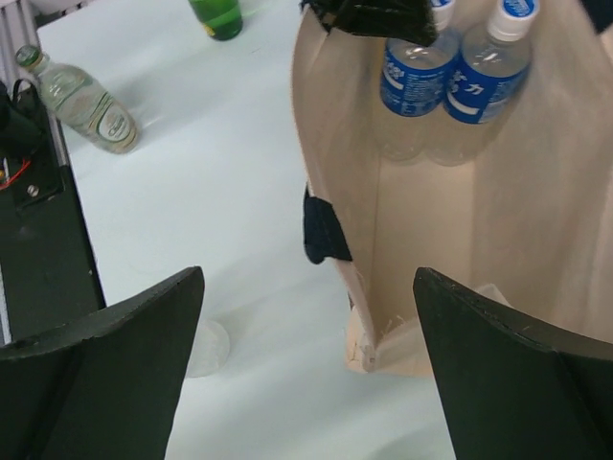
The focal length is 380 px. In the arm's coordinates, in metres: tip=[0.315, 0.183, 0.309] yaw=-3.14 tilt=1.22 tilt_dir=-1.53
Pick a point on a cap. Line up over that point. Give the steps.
Cap: at (510, 23)
Spot straight below the gripper: (334, 331)
Gap right in the image ~ 0.147 m
Gap up in the image ~ 0.212 m
Image right, in the arm's axes = (cos(yaw), sin(yaw)) = (cos(-3.14), sin(-3.14)) = (-1.000, -0.002)
Image up, in the arm's axes = (-sin(yaw), cos(yaw)) = (0.002, -1.000)
Move = gap right * image right + gap up * image up = 0.147 * (-1.000, -0.002) + 0.212 * (0.002, -1.000) = (-0.147, -0.212) m
Goal = tip + move = (0.315, 0.183) + (-0.147, -0.212) = (0.168, -0.029) m
Length of the move = sqrt((-0.147)**2 + (-0.212)**2) = 0.258 m
Already lined up (within 0.02 m)? 0.258 >= 0.02, so no
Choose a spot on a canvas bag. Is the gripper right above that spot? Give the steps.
Canvas bag: at (518, 219)
Spot straight below the gripper: (334, 331)
Gap right in the image ~ 0.184 m
Gap up in the image ~ 0.097 m
Image right, in the arm's axes = (cos(yaw), sin(yaw)) = (cos(-3.14), sin(-3.14)) = (-1.000, -0.002)
Image up, in the arm's axes = (-sin(yaw), cos(yaw)) = (0.002, -1.000)
Move = gap right * image right + gap up * image up = 0.184 * (-1.000, -0.002) + 0.097 * (0.002, -1.000) = (-0.184, -0.097) m
Goal = tip + move = (0.315, 0.183) + (-0.184, -0.097) = (0.131, 0.086) m
Length of the move = sqrt((-0.184)**2 + (-0.097)**2) = 0.208 m
Lined up (within 0.02 m)? 0.208 >= 0.02, so no
